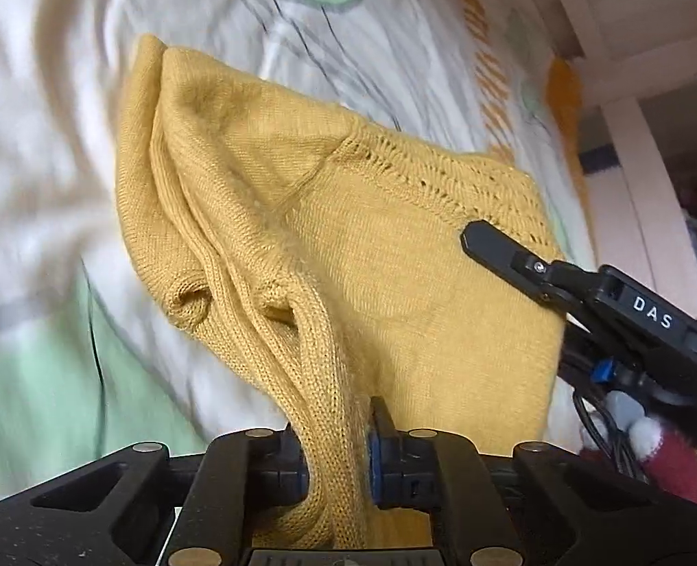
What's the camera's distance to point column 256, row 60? 27.8 cm.
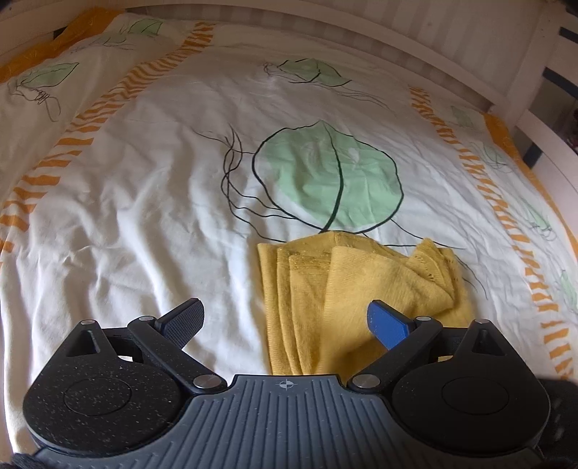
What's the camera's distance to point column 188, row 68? 55.1 cm.
